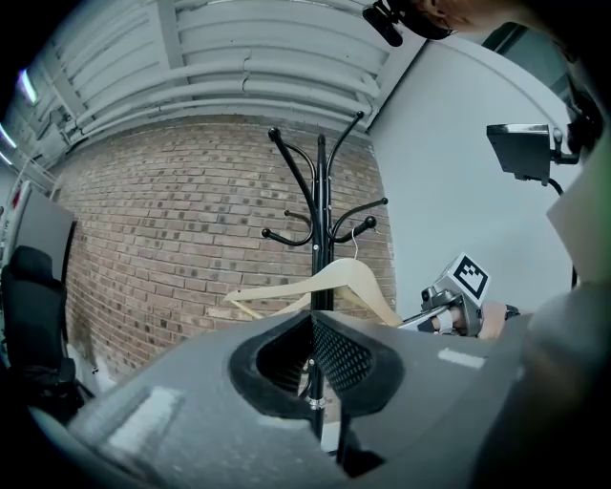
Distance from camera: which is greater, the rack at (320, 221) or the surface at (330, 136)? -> The surface at (330, 136)
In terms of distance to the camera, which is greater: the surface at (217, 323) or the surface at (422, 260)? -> The surface at (422, 260)
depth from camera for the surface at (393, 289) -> 78.8cm
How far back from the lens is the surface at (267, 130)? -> 89.8cm
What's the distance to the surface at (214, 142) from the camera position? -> 77.6cm
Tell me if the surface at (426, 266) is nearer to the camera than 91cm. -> Yes
